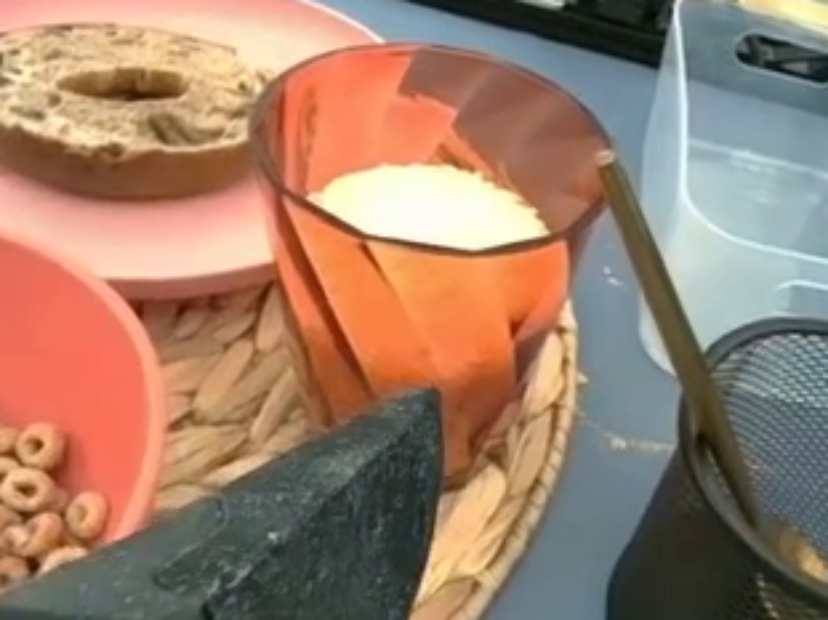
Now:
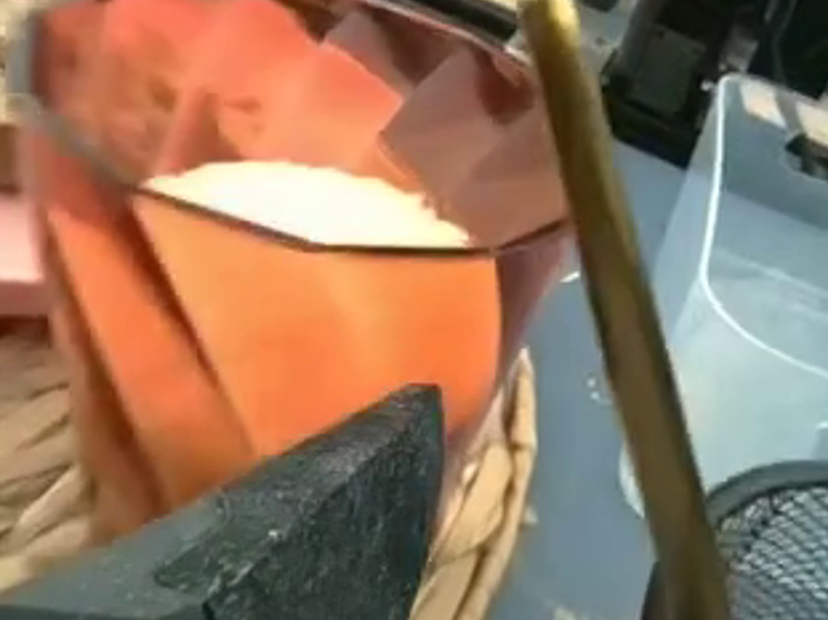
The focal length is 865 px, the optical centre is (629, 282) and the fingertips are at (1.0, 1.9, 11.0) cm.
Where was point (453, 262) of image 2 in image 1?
[538, 246]
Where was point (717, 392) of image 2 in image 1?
[701, 269]
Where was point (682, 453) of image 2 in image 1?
[686, 330]
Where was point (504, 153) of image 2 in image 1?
[540, 126]
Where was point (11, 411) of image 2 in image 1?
[217, 361]
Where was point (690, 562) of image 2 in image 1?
[702, 395]
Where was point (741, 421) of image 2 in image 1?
[725, 290]
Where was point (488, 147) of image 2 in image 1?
[528, 125]
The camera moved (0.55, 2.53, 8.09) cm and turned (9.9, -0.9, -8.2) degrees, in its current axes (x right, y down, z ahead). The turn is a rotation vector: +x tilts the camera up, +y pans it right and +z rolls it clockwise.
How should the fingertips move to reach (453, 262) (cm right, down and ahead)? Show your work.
Match in image 1: (538, 246)
Lens distortion: small
With the camera's turn undone = (538, 246) rotated by (-9.9, 0.9, 8.2) degrees = (547, 384)
Disparity in y = 384 − 262 = 122 px
Pixels from centre = 384 − 282 = 102 px
Depth = (focal length × move down − pixels from centre × move ahead) / disparity = (865 × 2.53 − 102 × 8.09) / 122 = (2188.45 − 825.18) / 122 = 1363.27 / 122 = 11.2 cm
Right of the camera = (x − centre x) × depth / focal length = (453 − 629) × 11.2 / 865 = -2.3 cm
Down from the camera = (y − centre y) × depth / focal length = (262 − 282) × 11.2 / 865 = -0.3 cm
From the fingertips = (right, down, depth) − fingertips = (-2.3, -0.3, 11.2) − (1.0, 1.9, 11.0) = (-3.3, -2.2, 0.2) cm
Between the fingers? no
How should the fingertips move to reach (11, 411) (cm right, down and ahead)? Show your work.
Match in image 1: (217, 361)
Lens distortion: small
With the camera's turn undone = (217, 361) rotated by (-9.9, 0.9, 8.2) degrees = (205, 453)
Disparity in x = 205 − 11 = 194 px
Pixels from centre = 205 − 629 = -424 px
Depth = (focal length × move right − pixels from centre × move ahead) / disparity = (865 × 0.55 − (-424) × 8.09) / 194 = (475.75 − (-3430.16)) / 194 = 3905.91 / 194 = 20.1 cm
Right of the camera ≈ -14.5 cm
Down from the camera ≈ 3.1 cm
From the fingertips = (right, down, depth) − fingertips = (-14.5, 3.1, 20.1) − (1.0, 1.9, 11.0) = (-15.5, 1.2, 9.1) cm
Between the fingers? no
